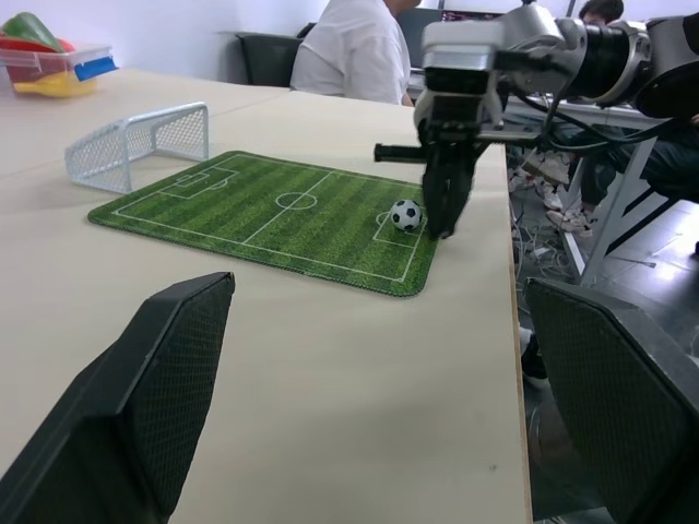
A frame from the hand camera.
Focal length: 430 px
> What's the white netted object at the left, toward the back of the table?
It's a small toy soccer goal.
> Let me know the depth of the soccer ball located at x=405, y=214. Use mm. No need to be exact. Just the number.
314
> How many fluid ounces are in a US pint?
16 fluid ounces
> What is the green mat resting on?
The green mat is resting on a light-coloured table.
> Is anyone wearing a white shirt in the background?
Yes, a person in a white shirt is sitting beyond the table.
